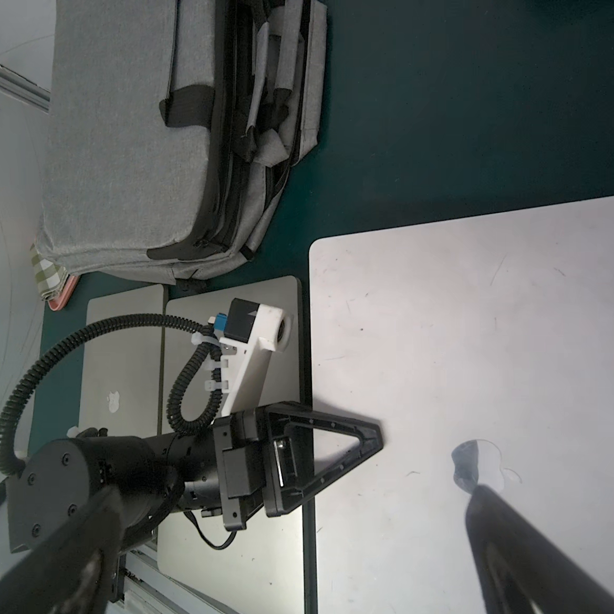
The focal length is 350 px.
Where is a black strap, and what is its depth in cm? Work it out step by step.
Pixel: (185, 108)
Endpoints: (185, 126), (187, 85)
Span in the image = √((187 - 185)² + (126 - 85)²) = 41 px
Real span ≈ 4.0 cm
Distance from the camera = focal length × real span / span in the image = 350 × 4.0 / 41 = 34.1 cm
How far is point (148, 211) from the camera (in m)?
0.37
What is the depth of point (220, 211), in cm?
35.2
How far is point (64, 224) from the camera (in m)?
0.45
